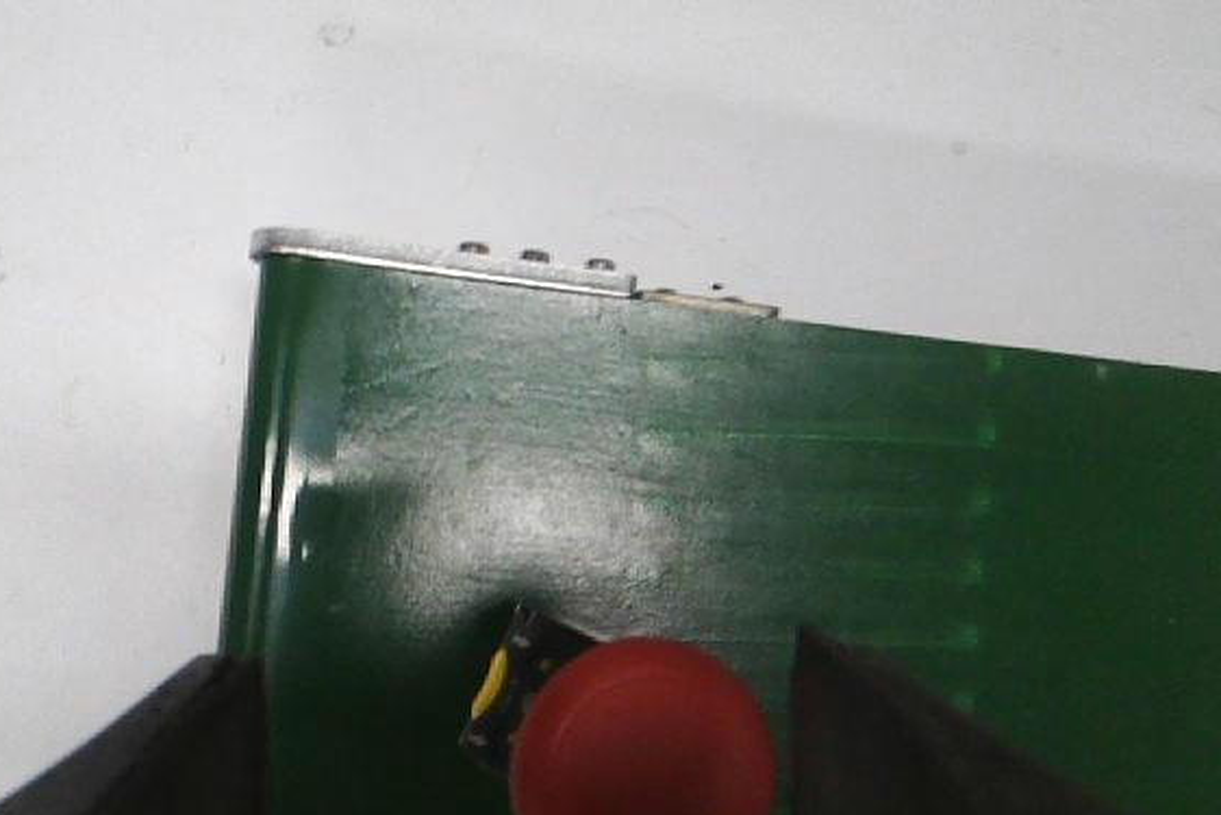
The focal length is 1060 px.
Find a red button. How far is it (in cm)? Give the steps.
Position in the image: (644, 761)
Opposite edges: (511, 776), (774, 776)
Size in pixels = 774 − 511 = 263 px
Actual size ≈ 3.9 cm
Distance from the camera = focal length × actual size / size in pixels = 1060 × 3.9 / 263 = 15.7 cm
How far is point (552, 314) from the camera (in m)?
0.22
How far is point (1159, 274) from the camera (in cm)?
31.5
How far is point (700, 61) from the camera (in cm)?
29.8
